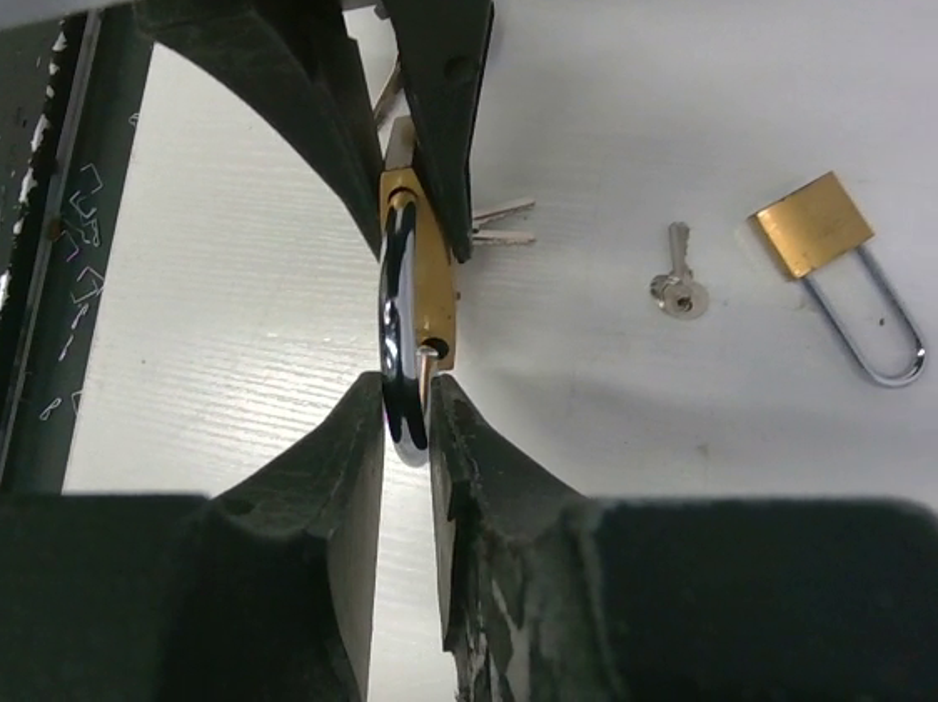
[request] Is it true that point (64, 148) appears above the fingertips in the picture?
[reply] Yes
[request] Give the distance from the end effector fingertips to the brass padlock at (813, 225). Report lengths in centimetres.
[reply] About 15.5 centimetres
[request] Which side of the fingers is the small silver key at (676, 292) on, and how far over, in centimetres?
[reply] 9.3 centimetres to the right
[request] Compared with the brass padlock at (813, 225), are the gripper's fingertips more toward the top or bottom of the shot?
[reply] Bottom
